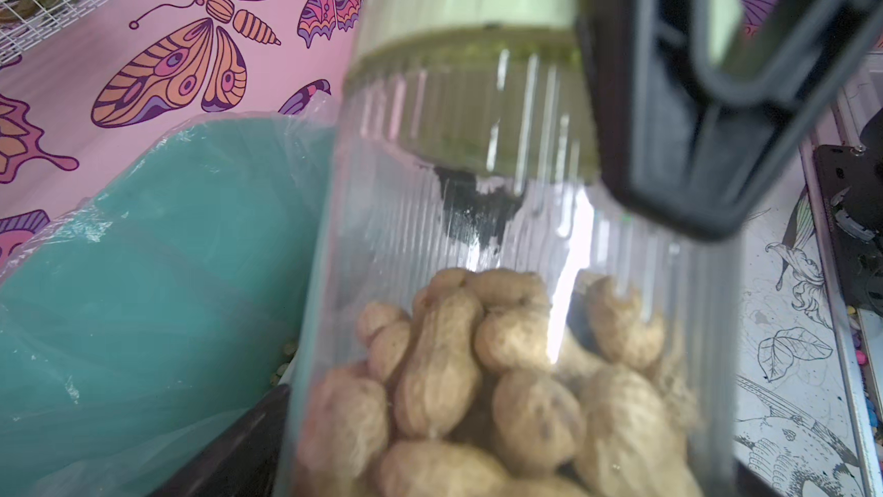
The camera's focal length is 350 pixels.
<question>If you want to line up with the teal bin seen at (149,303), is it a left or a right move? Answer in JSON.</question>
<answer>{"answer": "left"}</answer>
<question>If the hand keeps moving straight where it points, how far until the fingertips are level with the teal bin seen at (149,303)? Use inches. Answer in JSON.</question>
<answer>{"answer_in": 5.1}</answer>
